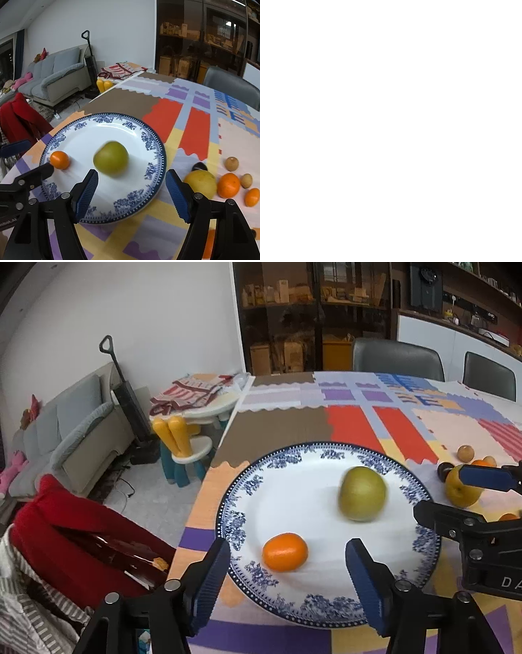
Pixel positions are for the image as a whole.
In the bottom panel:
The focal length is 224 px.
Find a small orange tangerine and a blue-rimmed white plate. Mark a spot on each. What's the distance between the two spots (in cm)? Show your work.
Small orange tangerine: pixel (285, 551), depth ≈ 15.5 cm
Blue-rimmed white plate: pixel (315, 471), depth ≈ 25.3 cm
Gap across the image ≈ 7.2 cm
Depth gap = 25.3 − 15.5 = 9.8 cm
Total distance = √(gap across the image² + depth gap²) = √(7.2² + 9.8²) = 12.2 cm
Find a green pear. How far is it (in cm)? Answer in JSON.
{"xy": [361, 499], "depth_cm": 18.0}
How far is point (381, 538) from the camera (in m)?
0.18
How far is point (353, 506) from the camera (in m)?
0.18
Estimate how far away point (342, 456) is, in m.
0.27
